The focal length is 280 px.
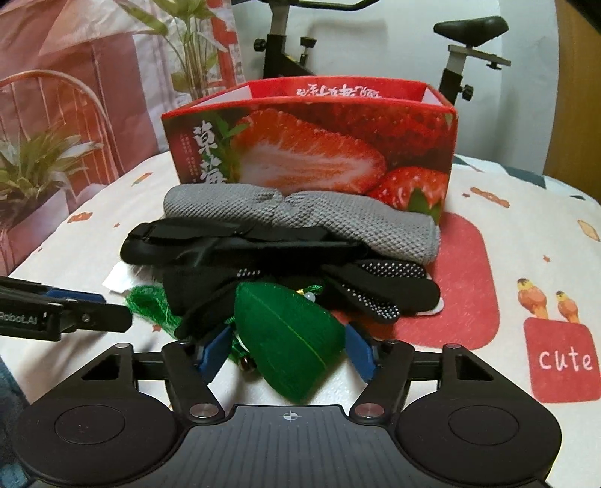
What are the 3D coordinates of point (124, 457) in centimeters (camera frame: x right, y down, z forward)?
(-3.1, 3.7, 3.7)

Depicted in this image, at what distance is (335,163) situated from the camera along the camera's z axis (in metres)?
0.241

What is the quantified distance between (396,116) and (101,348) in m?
0.311

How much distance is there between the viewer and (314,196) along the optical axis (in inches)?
9.37

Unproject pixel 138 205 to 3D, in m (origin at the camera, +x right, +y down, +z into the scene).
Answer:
(-0.227, -0.087, 0.380)

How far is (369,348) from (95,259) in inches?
13.29

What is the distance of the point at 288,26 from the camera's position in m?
0.879

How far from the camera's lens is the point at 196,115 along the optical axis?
25.3cm

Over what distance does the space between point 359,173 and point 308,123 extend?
0.209 feet

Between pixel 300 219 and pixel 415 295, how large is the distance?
0.113 m

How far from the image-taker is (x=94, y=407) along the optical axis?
48 millimetres

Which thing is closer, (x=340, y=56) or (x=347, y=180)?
(x=347, y=180)

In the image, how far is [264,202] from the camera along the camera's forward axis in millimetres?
261

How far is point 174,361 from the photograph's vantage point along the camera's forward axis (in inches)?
3.10

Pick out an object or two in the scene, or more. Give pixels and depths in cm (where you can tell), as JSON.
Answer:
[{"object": "open red strawberry box", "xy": [312, 150], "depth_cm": 24.0}, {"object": "grey knitted cloth", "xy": [301, 218], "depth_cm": 23.8}, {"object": "exercise bike", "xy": [466, 45]}]

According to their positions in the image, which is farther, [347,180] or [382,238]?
[347,180]

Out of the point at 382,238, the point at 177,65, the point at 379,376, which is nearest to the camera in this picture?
the point at 379,376

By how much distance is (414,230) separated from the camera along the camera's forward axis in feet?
0.643
